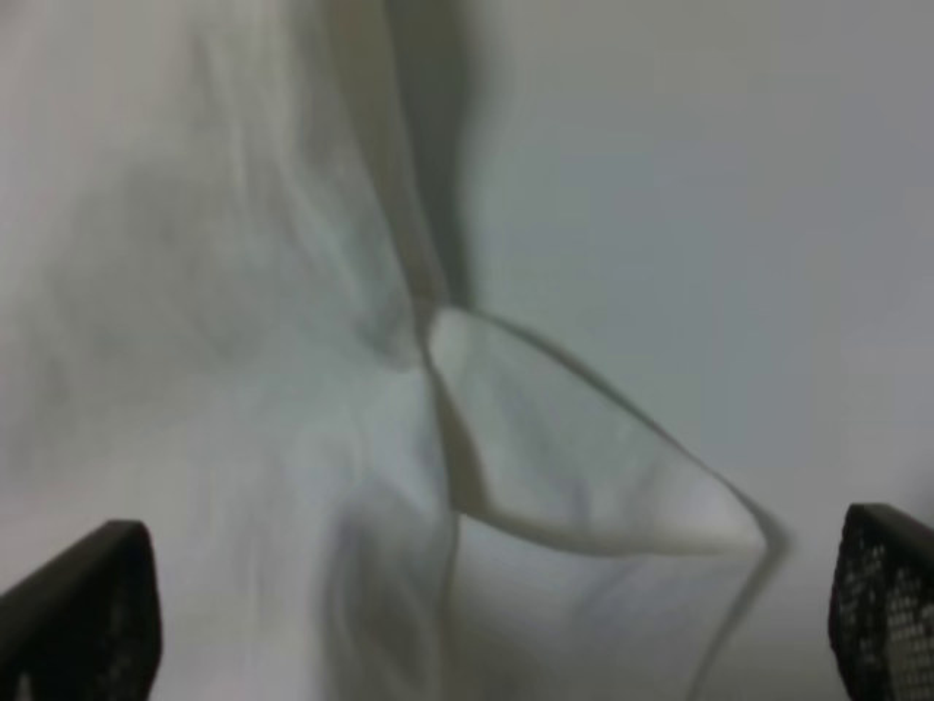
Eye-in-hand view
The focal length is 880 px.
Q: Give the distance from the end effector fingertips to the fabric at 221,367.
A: From the fingertips, the distance to the fabric at 221,367 comes to 0.083 metres.
